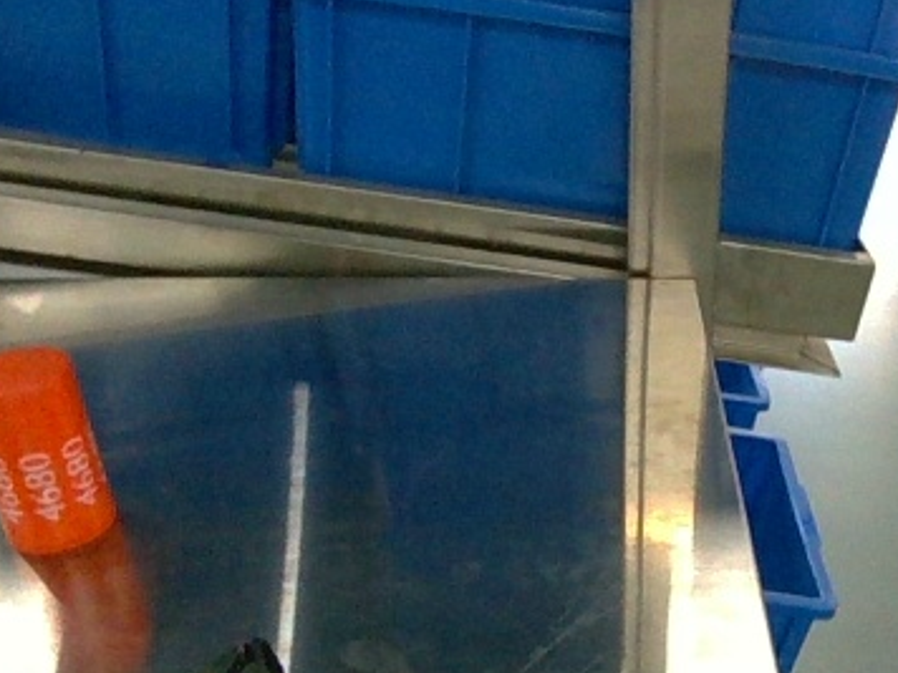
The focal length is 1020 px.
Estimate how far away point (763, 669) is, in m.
0.400
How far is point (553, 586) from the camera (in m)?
0.445
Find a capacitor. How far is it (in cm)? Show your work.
Pixel: (31, 454)
Edge pixels: (3, 351), (75, 550)
Size in pixels = √((75 − 3)² + (550 − 351)²) = 212 px
Real size ≈ 9.3 cm
Depth = focal length × real size / size in pixels = 1020 × 9.3 / 212 = 44.7 cm
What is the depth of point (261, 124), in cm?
83.7
